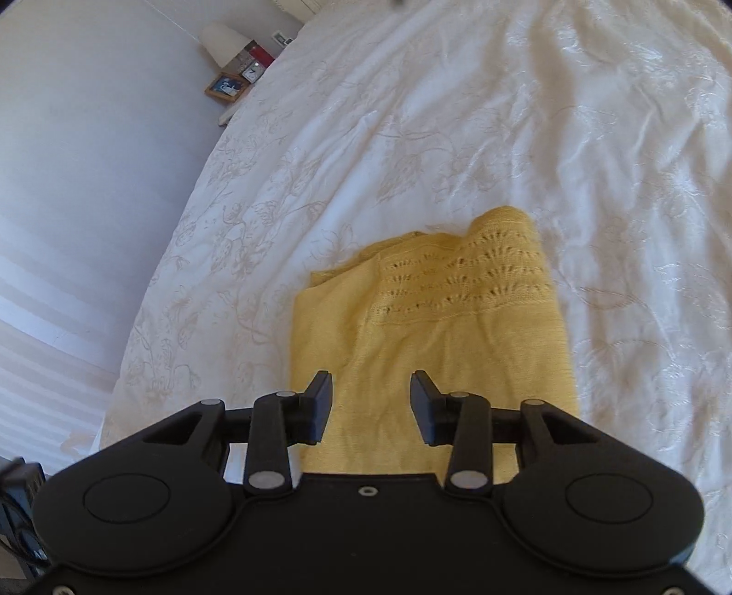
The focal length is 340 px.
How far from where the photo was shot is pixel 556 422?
0.078 meters

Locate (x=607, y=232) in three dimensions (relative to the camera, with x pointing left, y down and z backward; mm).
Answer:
(-153, -42, -175)

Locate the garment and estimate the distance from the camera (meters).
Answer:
[430,330], 0.215 meters

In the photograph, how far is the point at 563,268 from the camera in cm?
18.7

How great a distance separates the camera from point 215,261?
17.62 inches

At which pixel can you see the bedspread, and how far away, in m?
(572,136), 0.203 m

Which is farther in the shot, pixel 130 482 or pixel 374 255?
pixel 374 255

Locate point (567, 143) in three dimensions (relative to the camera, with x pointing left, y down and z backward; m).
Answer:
(-0.151, -0.117, -0.204)

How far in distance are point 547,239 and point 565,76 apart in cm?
18.4

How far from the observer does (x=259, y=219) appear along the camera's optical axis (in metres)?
0.422

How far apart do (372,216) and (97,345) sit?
1123 millimetres

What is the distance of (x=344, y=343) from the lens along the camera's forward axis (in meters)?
0.254

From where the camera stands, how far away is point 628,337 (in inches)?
5.83

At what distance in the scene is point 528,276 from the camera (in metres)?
0.186

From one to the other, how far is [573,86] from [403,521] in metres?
0.335

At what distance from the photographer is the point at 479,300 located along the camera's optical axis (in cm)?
20.1

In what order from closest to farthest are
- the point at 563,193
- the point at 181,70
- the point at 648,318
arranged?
the point at 648,318 → the point at 563,193 → the point at 181,70

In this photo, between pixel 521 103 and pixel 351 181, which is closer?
pixel 521 103

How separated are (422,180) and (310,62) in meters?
0.564
